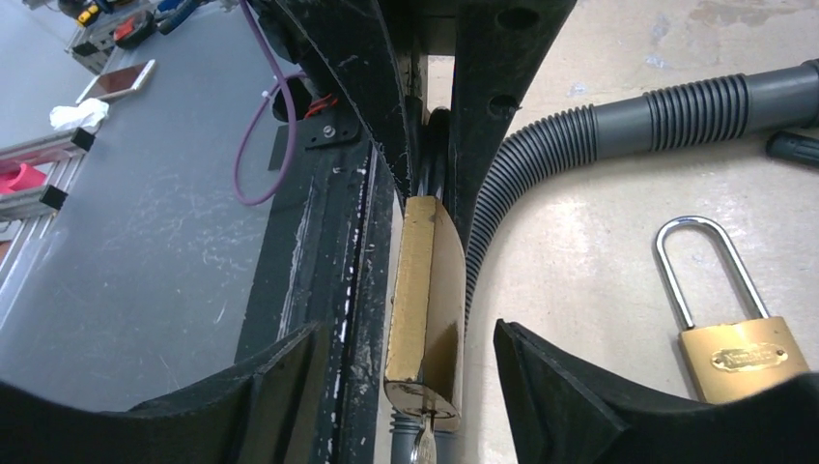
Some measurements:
How far left/right must the TCP travel to sit in line with the brass padlock at (743, 355)?
Answer: right by 7.7 inches
Forward distance along the gripper's axis, fingertips to the brass padlock at (743, 355)?
Answer: 1.9 inches
